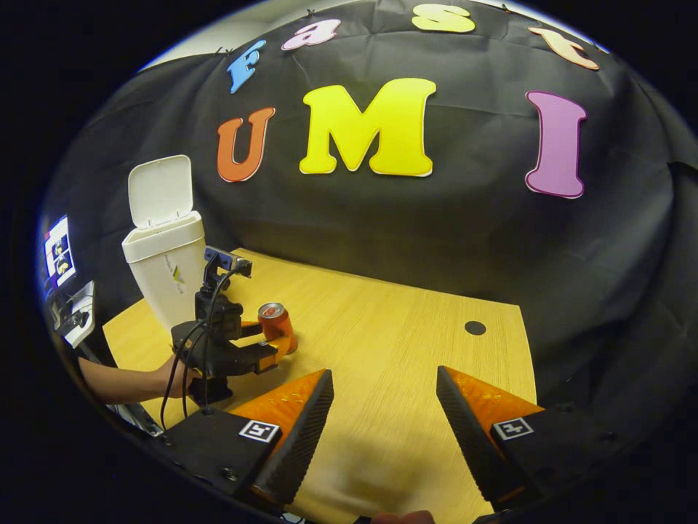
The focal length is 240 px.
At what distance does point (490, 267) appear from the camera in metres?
0.502

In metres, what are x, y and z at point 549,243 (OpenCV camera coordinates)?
(0.462, -0.055, 0.395)

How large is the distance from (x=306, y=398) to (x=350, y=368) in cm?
32.4

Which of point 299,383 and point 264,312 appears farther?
point 264,312

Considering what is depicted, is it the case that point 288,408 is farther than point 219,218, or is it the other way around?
point 219,218

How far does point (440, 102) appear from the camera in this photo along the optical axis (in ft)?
1.201

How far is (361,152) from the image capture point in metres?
0.490

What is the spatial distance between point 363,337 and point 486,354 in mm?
269

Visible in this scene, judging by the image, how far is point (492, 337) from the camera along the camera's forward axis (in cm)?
43.3

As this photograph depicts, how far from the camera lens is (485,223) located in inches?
17.73

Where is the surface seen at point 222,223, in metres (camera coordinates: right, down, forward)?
(-0.499, -0.169, 0.808)

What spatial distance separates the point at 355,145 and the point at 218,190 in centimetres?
55.9

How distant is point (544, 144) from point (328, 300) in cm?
68.4

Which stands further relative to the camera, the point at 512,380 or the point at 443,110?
the point at 443,110

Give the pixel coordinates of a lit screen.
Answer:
[58, 251]

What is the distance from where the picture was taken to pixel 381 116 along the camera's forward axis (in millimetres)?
430

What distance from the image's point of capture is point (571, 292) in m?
0.403

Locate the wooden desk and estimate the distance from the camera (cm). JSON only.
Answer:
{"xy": [391, 349], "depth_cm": 43.9}

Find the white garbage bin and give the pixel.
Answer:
(162, 272)

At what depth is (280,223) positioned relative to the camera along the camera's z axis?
0.697m
